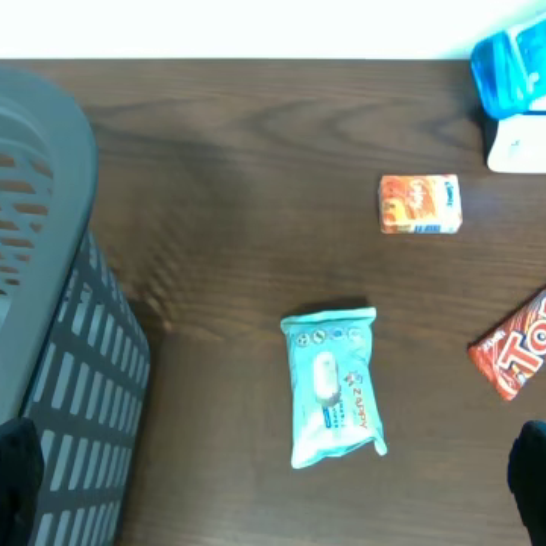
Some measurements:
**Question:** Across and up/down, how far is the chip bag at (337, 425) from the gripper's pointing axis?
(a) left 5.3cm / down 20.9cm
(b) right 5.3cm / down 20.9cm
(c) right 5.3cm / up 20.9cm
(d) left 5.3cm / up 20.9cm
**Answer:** b

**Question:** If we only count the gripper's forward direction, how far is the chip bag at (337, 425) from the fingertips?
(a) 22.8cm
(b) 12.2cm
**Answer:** a

